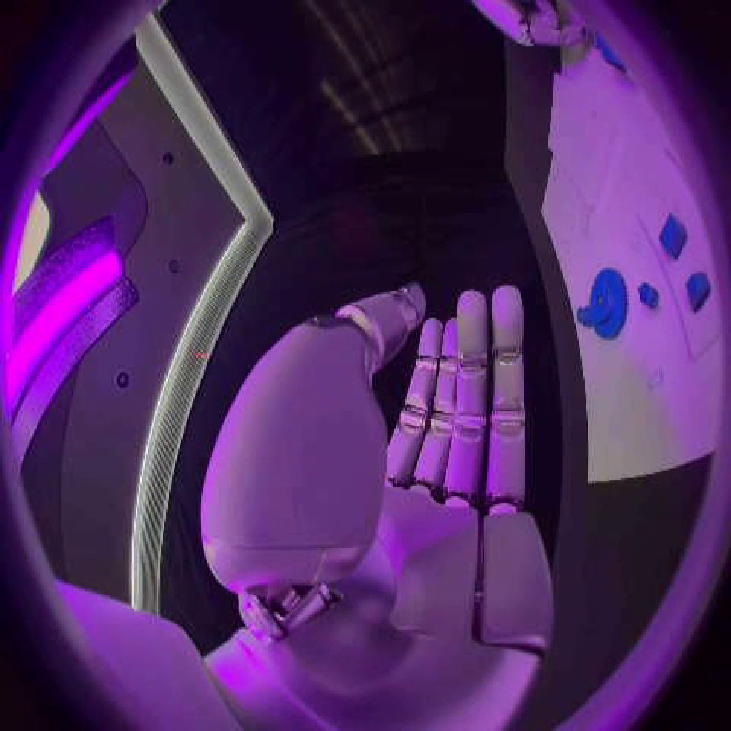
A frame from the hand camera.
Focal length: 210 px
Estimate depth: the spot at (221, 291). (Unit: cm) About 135.9 cm from the camera.
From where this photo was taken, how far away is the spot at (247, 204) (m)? I'd say 1.486 m.
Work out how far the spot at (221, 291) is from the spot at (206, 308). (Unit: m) About 0.165 m.
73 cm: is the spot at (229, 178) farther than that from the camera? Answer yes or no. yes
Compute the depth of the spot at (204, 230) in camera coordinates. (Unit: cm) 119.9 cm.
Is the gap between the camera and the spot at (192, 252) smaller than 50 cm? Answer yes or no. no
